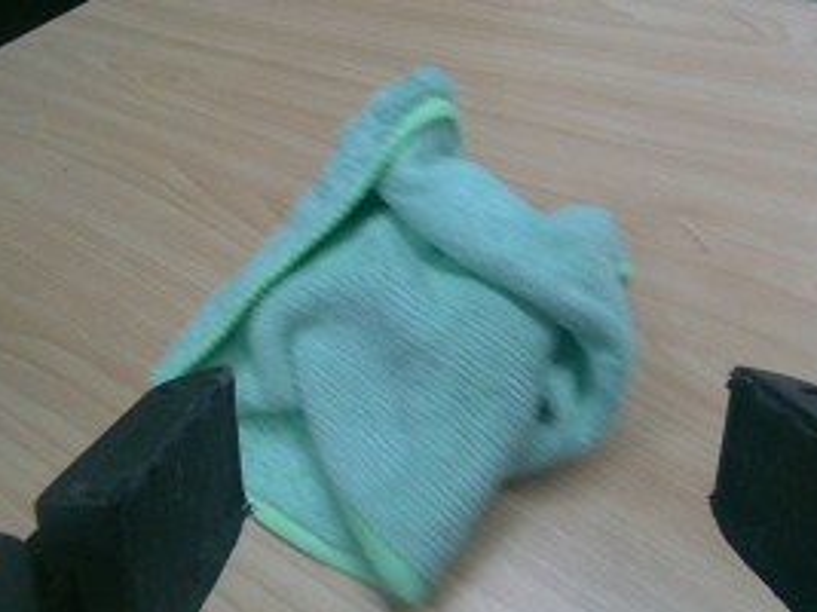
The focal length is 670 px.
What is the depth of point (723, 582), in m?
0.168
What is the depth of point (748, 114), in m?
0.294
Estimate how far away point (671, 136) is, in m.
0.291
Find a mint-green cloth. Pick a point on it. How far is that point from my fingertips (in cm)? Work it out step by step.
Where the fingertips would meet: at (473, 417), depth ≈ 11.2 cm
Mint-green cloth: at (420, 332), depth ≈ 17.6 cm
Forward = object depth - fingertip depth = 17.6 - 11.2 = 6.4 cm
Right of the fingertips ≈ -0.9 cm
Down from the fingertips ≈ -1.8 cm
Total distance = √(forward² + right² + down²) = √(6.4² + (-0.9)² + (-1.8)²) = 6.7 cm
